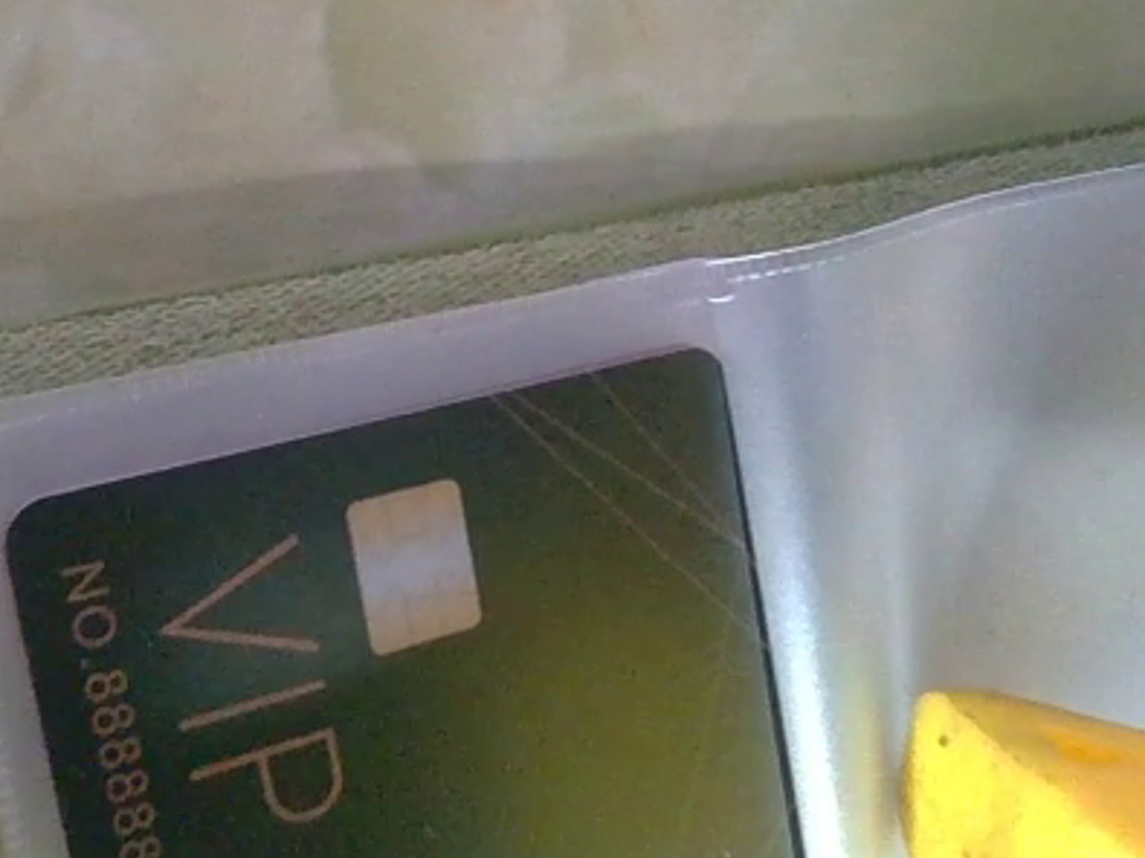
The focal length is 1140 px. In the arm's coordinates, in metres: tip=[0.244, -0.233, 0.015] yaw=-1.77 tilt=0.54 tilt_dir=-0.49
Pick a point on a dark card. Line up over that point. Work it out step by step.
Dark card: at (404, 697)
Where the gripper would land: (433, 676)
Error right in the image ≈ -0.005 m
Error up in the image ≈ 0.003 m
Image right, in the arm's axes = (cos(yaw), sin(yaw)) = (cos(-1.77), sin(-1.77)) = (-0.198, -0.980)
Image up, in the arm's axes = (-sin(yaw), cos(yaw)) = (0.980, -0.198)
Move = error right × image right + error up × image up = -0.005 × (-0.198, -0.980) + 0.003 × (0.980, -0.198) = (0.004, 0.004) m
Target = tip + move = (0.244, -0.233) + (0.004, 0.004) = (0.248, -0.229) m
Distance to move = √(0.004² + 0.004²) = 0.006 m
Lined up before moving (within 0.02 m)? 0.006 < 0.02, so yes
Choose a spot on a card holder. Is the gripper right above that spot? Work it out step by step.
Card holder: at (888, 378)
Where the gripper would land: (433, 676)
Error right in the image ≈ 0.036 m
Error up in the image ≈ 0.026 m
Image right, in the arm's axes = (cos(yaw), sin(yaw)) = (cos(-1.77), sin(-1.77)) = (-0.198, -0.980)
Image up, in the arm's axes = (-sin(yaw), cos(yaw)) = (0.980, -0.198)
Move = error right × image right + error up × image up = 0.036 × (-0.198, -0.980) + 0.026 × (0.980, -0.198) = (0.018, -0.040) m
Target = tip + move = (0.244, -0.233) + (0.018, -0.040) = (0.262, -0.273) m
Distance to move = √(0.018² + (-0.040)²) = 0.044 m
Lined up (within 0.02 m)? 0.044 ≥ 0.02, so no
